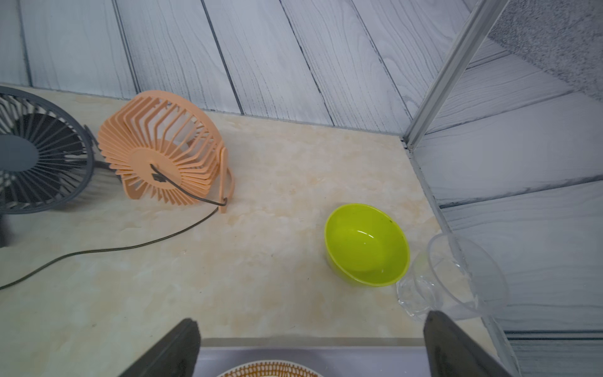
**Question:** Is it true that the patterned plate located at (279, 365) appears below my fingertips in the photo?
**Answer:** yep

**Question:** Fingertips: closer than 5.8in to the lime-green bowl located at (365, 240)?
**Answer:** nope

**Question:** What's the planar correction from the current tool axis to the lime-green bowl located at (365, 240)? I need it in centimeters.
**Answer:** right: 9.3cm and down: 10.2cm

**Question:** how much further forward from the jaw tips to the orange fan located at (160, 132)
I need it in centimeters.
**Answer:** about 21.4cm

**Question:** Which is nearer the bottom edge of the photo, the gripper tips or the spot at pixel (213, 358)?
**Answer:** the spot at pixel (213, 358)

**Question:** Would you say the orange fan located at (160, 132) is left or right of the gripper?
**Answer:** left

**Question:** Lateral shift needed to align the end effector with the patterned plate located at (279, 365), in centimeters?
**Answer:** left: 2.4cm

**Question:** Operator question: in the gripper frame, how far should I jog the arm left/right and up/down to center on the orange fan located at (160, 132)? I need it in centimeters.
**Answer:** left: 18.3cm and up: 4.0cm

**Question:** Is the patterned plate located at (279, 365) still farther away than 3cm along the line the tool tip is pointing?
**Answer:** yep

